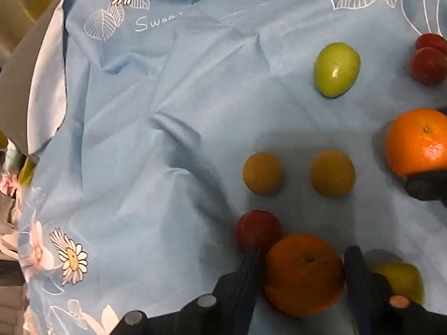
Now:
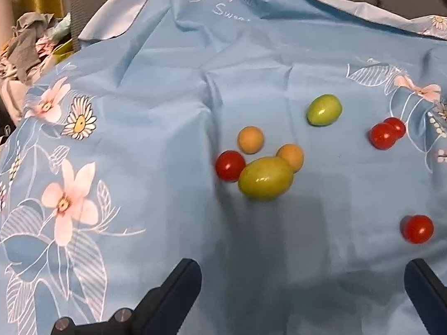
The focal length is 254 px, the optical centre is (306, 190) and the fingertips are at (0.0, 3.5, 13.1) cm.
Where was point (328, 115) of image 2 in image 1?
[346, 72]
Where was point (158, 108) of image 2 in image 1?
[125, 203]
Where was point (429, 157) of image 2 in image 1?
out of view
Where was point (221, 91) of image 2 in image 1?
[189, 123]
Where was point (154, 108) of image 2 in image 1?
[122, 206]
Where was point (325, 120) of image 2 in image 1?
[345, 82]
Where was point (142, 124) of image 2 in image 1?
[122, 230]
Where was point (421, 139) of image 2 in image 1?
out of view
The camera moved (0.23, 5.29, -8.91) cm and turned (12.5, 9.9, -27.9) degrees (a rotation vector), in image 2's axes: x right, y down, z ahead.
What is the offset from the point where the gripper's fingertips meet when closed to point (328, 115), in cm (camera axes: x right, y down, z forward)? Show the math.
In image 1: (346, 72)
Lens distortion: significant, but it mostly cancels in the depth
Corrected for the turn = (346, 72) rotated by (-12.5, -9.9, 27.9) degrees = (336, 153)
Parallax in y = 153 − 115 = 38 px
Pixels from centre = 153 − 190 = -37 px
Depth = (focal length × move down − pixels from centre × move ahead) / parallax = (254 × 5.29 − (-37) × (-8.91)) / 38 = (1343.66 − 329.67) / 38 = 1013.99 / 38 = 26.7 cm
Right of the camera ≈ 2.3 cm
Down from the camera ≈ -8.1 cm
Offset = (right, down, depth) − fingertips = (2.3, -8.1, 26.7) − (0.0, 3.5, 13.1) = (2.3, -11.6, 13.6) cm
If I closed now, would that point be between the fingertips? no
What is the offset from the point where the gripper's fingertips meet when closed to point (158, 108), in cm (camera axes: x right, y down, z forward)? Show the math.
In image 1: (125, 203)
Lens distortion: significant, but it mostly cancels in the depth
Corrected for the turn = (125, 203) rotated by (-12.5, -9.9, 27.9) degrees = (55, 151)
Parallax in x = 55 − 158 = -103 px
Pixels from centre = 55 − 306 = -251 px
Depth = (focal length × move right − pixels from centre × move ahead) / parallax = (254 × 0.23 − (-251) × (-8.91)) / (-103) = (58.42 − 2236.41) / (-103) = -2177.99 / (-103) = 21.1 cm
Right of the camera ≈ -14.7 cm
Down from the camera ≈ -8.2 cm
Offset = (right, down, depth) − fingertips = (-14.7, -8.2, 21.1) − (0.0, 3.5, 13.1) = (-14.7, -11.7, 8.0) cm
If I closed now, would that point be between the fingertips? no
